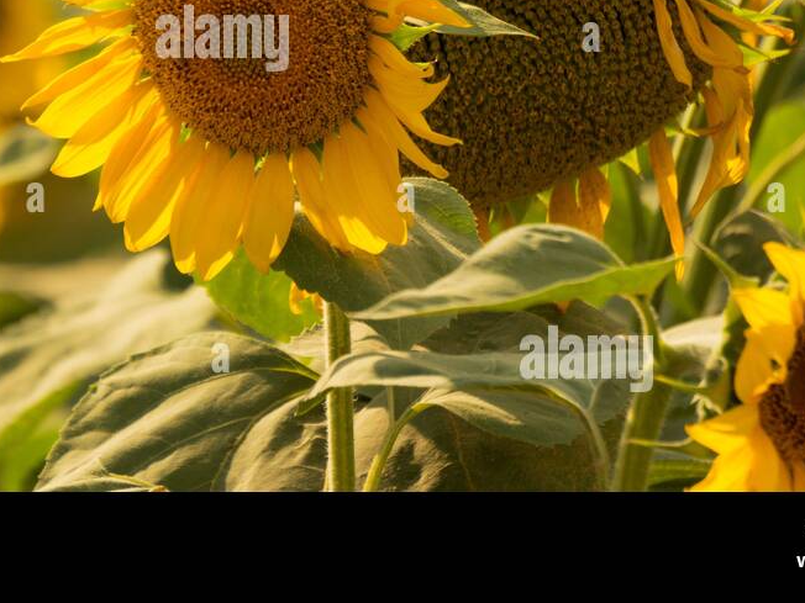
Query: What's the 3D distance the green leaf at x=525, y=275 to the dark seed disc at x=553, y=84? Give it in feet. Format: JSON
Result: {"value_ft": 0.6}
Query: Camera distance of the dark seed disc at x=553, y=84? Give it in feet. Format: JSON
Result: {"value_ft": 4.8}
